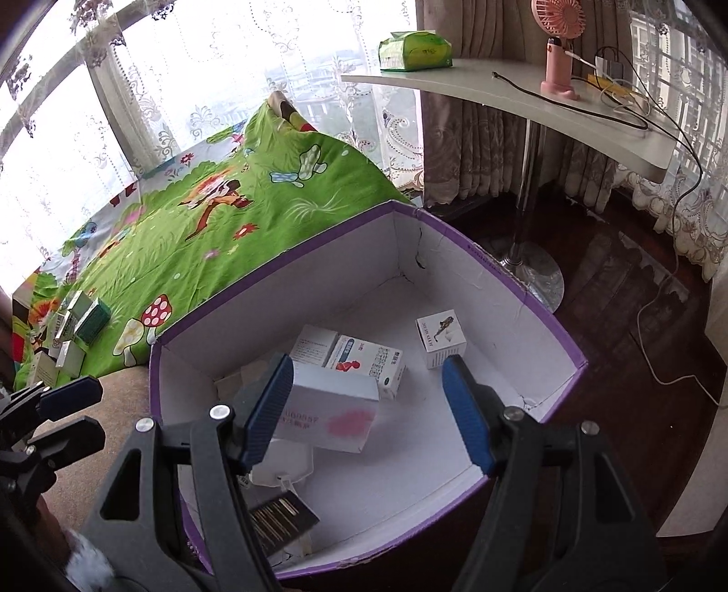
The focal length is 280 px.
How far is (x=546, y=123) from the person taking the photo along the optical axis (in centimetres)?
22.4

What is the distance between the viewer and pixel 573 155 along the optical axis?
92.2cm

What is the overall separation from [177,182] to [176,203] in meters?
0.129

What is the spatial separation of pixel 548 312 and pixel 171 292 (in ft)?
1.244

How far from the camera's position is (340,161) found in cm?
33.8

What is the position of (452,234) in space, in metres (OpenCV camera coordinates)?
(0.074, -0.043, 0.239)

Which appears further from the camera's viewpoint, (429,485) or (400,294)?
(400,294)

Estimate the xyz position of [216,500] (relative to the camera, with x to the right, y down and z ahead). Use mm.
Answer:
(-34, 49, 41)

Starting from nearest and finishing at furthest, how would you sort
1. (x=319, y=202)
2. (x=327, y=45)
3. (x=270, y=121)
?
(x=319, y=202) → (x=270, y=121) → (x=327, y=45)

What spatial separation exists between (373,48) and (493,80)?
45.7 centimetres

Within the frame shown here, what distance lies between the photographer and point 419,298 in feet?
1.097

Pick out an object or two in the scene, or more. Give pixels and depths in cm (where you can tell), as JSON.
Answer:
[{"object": "blue-and-white medicine box", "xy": [368, 360], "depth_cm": 25.5}, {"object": "small white cube box", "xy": [439, 339], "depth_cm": 25.4}, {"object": "black-and-gold box", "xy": [282, 517]}, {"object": "white side table", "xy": [523, 100], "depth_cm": 24.6}, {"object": "purple cardboard box", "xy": [282, 269], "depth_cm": 26.5}, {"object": "green tissue pack", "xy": [414, 50], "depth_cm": 39.9}]

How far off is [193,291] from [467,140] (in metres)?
0.982

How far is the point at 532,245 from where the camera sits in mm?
1003

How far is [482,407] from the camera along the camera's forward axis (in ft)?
0.254

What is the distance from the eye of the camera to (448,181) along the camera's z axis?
3.296 feet

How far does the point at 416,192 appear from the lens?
111.1cm

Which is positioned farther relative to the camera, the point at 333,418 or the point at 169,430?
the point at 333,418
